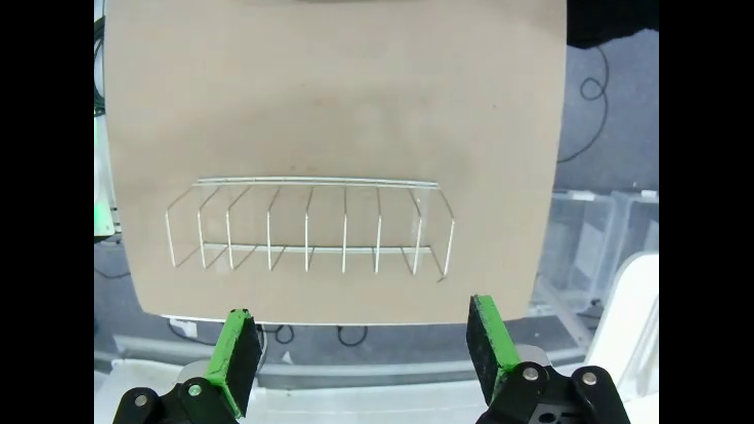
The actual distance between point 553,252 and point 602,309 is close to 40cm.
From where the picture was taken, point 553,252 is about 139cm away.
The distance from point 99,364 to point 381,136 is 232cm.
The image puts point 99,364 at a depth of 167cm.
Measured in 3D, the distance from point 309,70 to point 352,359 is 146cm.
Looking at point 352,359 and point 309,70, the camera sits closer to point 309,70.
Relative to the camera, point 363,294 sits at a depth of 49cm.
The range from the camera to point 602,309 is 143cm.
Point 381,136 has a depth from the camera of 43cm.
